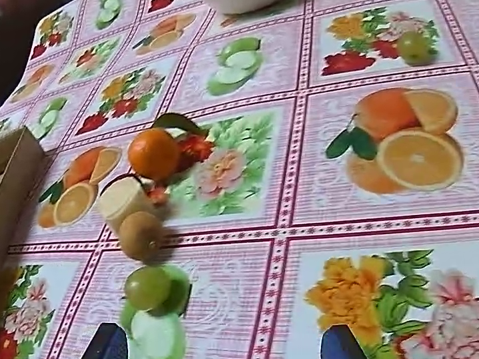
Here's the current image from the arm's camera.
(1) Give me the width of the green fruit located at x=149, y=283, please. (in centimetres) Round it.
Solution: about 2 centimetres
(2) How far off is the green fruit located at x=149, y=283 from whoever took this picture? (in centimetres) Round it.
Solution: about 20 centimetres
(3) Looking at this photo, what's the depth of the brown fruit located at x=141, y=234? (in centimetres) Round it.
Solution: about 22 centimetres
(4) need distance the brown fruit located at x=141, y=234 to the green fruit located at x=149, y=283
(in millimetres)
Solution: about 33 millimetres
